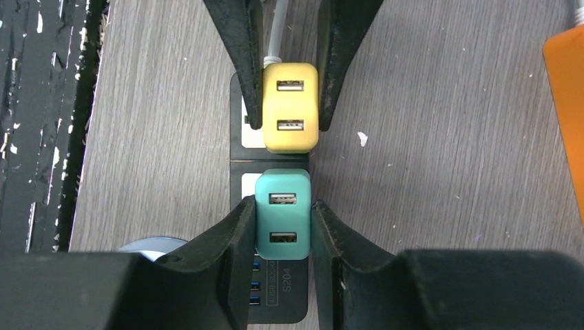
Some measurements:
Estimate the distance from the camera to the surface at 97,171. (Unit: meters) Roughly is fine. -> 0.21
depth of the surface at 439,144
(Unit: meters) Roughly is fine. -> 0.21
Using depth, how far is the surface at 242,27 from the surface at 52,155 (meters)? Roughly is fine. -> 0.19
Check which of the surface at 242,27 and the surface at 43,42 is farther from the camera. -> surface at 43,42
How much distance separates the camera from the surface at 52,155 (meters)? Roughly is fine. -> 0.21
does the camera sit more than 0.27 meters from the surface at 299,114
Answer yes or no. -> No.
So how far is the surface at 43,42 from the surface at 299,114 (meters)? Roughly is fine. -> 0.20
